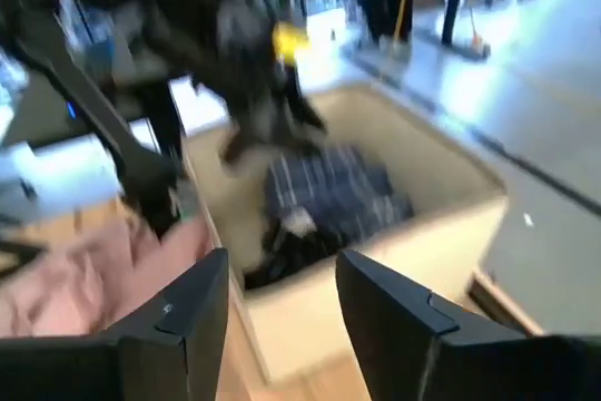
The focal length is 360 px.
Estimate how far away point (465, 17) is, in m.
3.173
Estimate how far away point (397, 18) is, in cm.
305.2
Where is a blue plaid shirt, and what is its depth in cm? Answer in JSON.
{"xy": [332, 184], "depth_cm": 50.8}
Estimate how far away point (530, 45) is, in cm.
277.5
